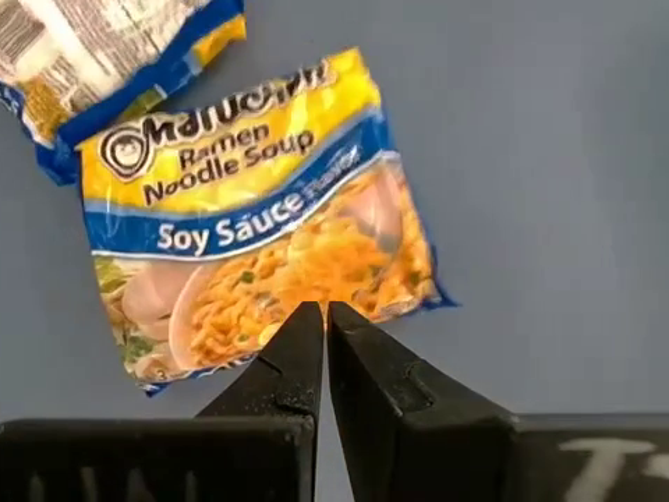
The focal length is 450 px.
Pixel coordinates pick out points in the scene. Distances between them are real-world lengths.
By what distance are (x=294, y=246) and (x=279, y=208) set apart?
0.049 ft

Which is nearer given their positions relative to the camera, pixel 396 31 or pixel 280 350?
pixel 280 350

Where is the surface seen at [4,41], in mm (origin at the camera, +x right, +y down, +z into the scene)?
(-133, -85, 169)

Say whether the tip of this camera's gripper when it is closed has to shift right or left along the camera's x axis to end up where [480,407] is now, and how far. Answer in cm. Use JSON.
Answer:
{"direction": "right", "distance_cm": 2.0}

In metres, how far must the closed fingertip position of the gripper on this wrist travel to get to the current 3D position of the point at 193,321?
0.066

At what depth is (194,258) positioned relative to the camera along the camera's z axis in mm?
159

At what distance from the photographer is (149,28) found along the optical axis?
169 mm

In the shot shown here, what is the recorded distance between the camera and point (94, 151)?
16.4 cm

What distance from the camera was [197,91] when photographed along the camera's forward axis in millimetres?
197

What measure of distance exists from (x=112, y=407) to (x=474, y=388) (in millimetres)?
143

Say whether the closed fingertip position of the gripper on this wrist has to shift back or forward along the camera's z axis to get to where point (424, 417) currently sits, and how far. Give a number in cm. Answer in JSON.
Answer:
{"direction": "back", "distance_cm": 5.0}

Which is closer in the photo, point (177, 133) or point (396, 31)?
point (177, 133)

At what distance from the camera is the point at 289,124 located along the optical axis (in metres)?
0.166

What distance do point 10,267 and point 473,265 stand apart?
7.70 inches

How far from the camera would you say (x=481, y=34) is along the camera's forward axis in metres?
0.200

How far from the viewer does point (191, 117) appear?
0.547ft

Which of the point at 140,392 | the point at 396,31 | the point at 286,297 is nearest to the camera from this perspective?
the point at 286,297

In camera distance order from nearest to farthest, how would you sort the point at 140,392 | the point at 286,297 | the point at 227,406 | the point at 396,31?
the point at 227,406
the point at 286,297
the point at 140,392
the point at 396,31

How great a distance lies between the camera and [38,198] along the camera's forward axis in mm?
189

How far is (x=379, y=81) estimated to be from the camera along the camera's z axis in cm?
19.7

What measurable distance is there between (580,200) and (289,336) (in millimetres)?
153

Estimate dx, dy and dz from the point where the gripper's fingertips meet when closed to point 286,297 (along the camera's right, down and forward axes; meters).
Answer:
(-0.016, -0.002, 0.043)

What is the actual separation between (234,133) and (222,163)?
1.2 centimetres

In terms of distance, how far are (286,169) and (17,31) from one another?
0.125 m

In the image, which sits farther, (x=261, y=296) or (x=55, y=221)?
(x=55, y=221)

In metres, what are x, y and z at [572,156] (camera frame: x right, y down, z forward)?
(0.095, -0.038, 0.192)

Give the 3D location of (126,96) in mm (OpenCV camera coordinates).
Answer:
(-82, -61, 172)
